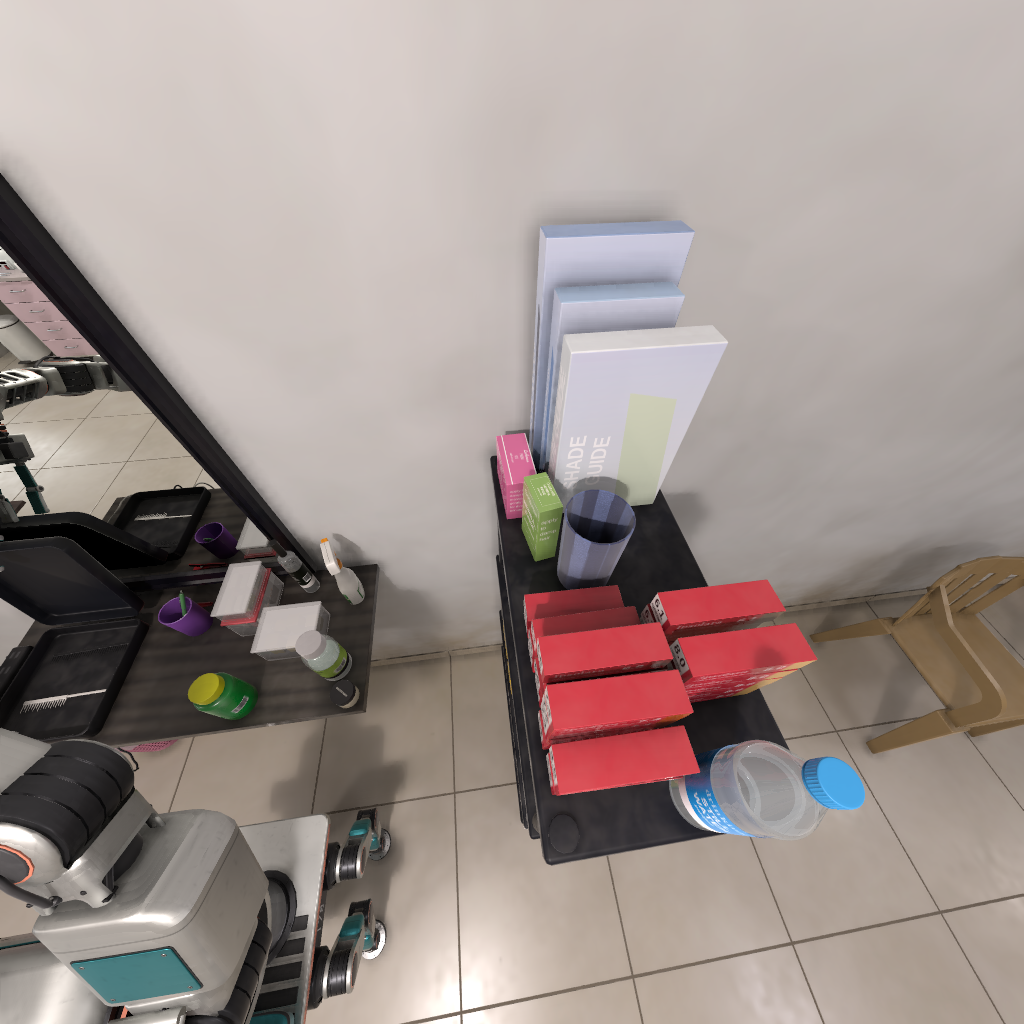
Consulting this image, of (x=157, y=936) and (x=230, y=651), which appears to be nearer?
(x=157, y=936)

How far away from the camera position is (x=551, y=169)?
1.676 ft

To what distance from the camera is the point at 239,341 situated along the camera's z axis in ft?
2.071

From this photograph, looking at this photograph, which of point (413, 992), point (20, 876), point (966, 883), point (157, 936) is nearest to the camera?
point (20, 876)

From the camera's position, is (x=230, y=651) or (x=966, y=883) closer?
(x=230, y=651)

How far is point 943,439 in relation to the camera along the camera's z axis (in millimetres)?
1093

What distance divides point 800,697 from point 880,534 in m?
0.900

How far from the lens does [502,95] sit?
45.2cm

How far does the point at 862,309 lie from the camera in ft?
2.410

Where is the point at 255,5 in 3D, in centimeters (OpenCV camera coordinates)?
(-25.9, -51.2, 38.1)

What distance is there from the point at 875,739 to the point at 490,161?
2.546 m

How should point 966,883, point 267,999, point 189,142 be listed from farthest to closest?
point 966,883 → point 267,999 → point 189,142

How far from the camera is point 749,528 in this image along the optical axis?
1.354 meters

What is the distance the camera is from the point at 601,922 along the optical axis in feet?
4.597

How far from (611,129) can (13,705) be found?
175.8 centimetres

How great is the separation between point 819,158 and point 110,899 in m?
1.244

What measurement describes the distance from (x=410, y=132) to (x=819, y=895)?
2535 millimetres

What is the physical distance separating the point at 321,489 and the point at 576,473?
2.075ft

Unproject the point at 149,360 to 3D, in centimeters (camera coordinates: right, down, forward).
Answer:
(-60.7, -25.4, 63.1)

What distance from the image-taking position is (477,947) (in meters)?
1.362

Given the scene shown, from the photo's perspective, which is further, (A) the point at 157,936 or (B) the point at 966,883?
(B) the point at 966,883

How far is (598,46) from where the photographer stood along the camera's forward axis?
432mm

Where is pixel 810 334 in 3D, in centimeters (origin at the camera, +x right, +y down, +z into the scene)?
(60.4, -35.9, 76.3)
